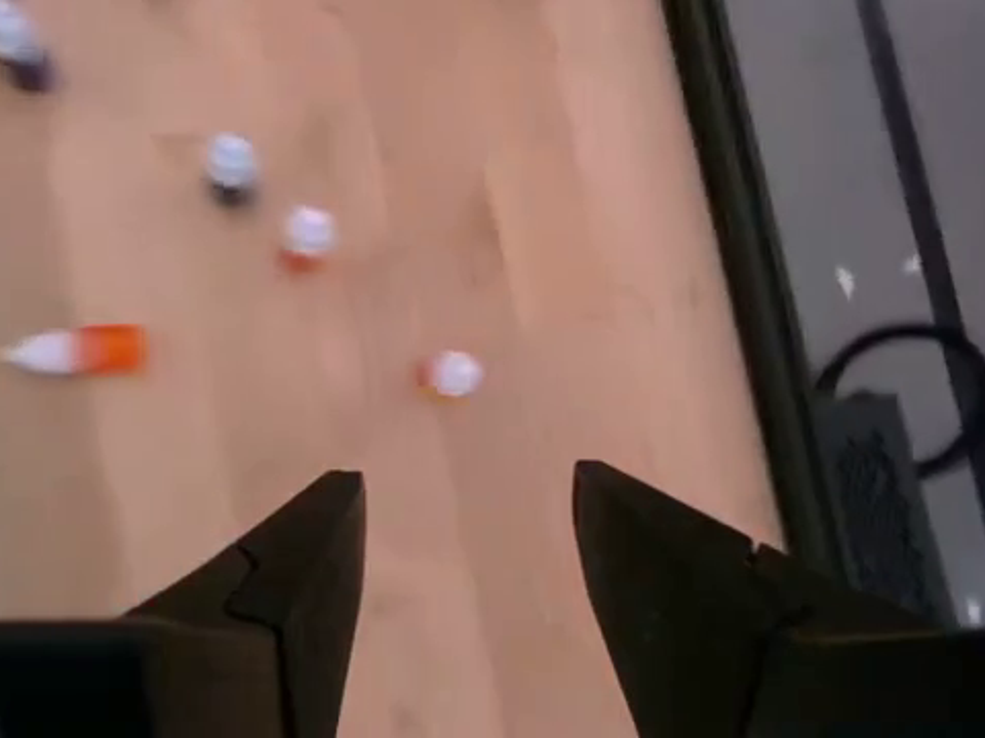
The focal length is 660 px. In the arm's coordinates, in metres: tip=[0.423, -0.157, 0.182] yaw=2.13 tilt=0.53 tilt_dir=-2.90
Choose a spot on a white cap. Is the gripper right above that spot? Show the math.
White cap: pixel (232, 165)
Spot straight below the gripper: (357, 475)
Offset right in the picture ~ -0.054 m
Offset up in the picture ~ 0.116 m
Picture right, in the arm's axes = (cos(yaw), sin(yaw)) = (cos(2.13), sin(2.13)) = (-0.531, 0.848)
Picture up, in the arm's axes = (-sin(yaw), cos(yaw)) = (-0.848, -0.531)
Move = offset right * picture right + offset up * picture up = -0.054 * (-0.531, 0.848) + 0.116 * (-0.848, -0.531) = (-0.070, -0.107) m
Target = tip + move = (0.423, -0.157) + (-0.070, -0.107) = (0.353, -0.264) m
Distance to move = sqrt((-0.070)**2 + (-0.107)**2) = 0.128 m
Lined up (within 0.02 m)? 0.128 >= 0.02, so no
